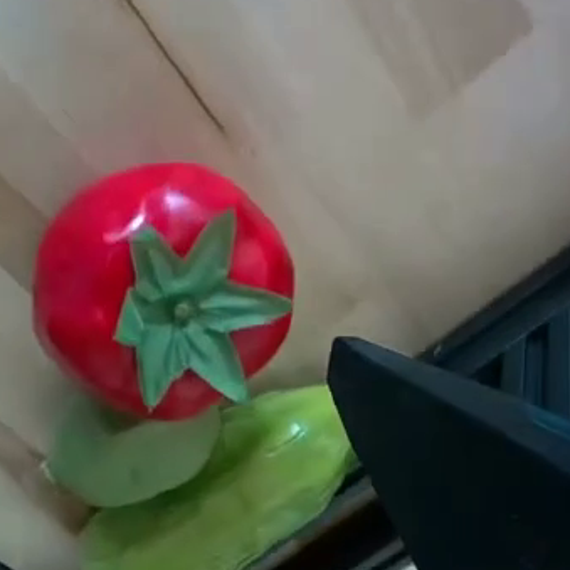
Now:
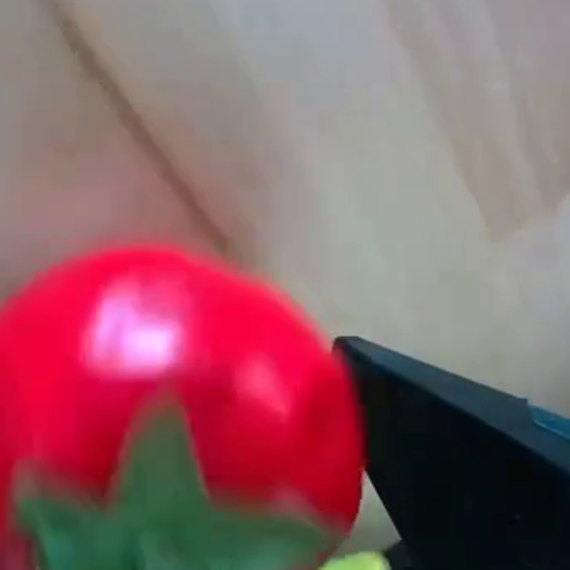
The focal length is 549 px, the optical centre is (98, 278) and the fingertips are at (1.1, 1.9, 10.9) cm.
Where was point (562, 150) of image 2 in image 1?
[461, 45]
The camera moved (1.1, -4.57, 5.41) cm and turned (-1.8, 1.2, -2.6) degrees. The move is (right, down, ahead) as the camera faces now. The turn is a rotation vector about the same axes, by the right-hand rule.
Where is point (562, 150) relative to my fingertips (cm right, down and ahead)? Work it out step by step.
Match in image 1: (461, 45)
Lens distortion: small
Corrected for the turn = (461, 45) rotated by (1.8, -1.2, 2.6) degrees = (460, 44)
Parallax in y = 44 - 150 = -106 px
Pixels from centre = 44 - 278 = -234 px
Depth = (focal length * move down - pixels from centre * move ahead) / parallax = (549 * (-4.57) - (-234) * 5.41) / (-106) = (-2508.93 - (-1265.94)) / (-106) = -1242.99 / (-106) = 11.7 cm
Right of the camera = (x - centre x) * depth / focal length = (562 - 98) * 11.7 / 549 = 9.9 cm
Down from the camera = (y - centre y) * depth / focal length = (150 - 278) * 11.7 / 549 = -2.7 cm
Offset = (right, down, depth) - fingertips = (9.9, -2.7, 11.7) - (1.1, 1.9, 10.9) = (8.8, -4.6, 0.8) cm
Would the fingertips close on that exact spot? no
